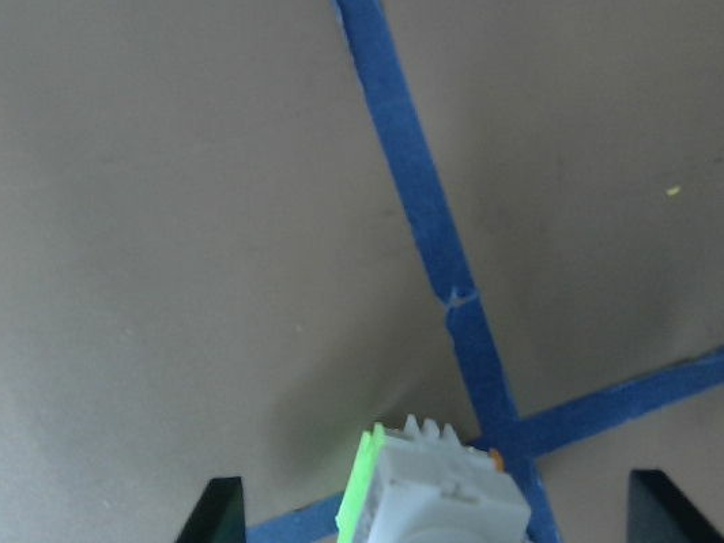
The surface at column 308, row 486 is at a depth of 16 centimetres.
Looking through the camera, the surface at column 180, row 313 is about 15 centimetres away.
The surface at column 49, row 82 has a depth from the camera of 13 centimetres.
The estimated depth of the surface at column 312, row 178 from the camera is 14 centimetres.
In this image, the depth of the surface at column 162, row 346 is roughly 15 centimetres.
In the real scene, the surface at column 49, row 82 and the surface at column 308, row 486 are separated by 11 centimetres, point to point.
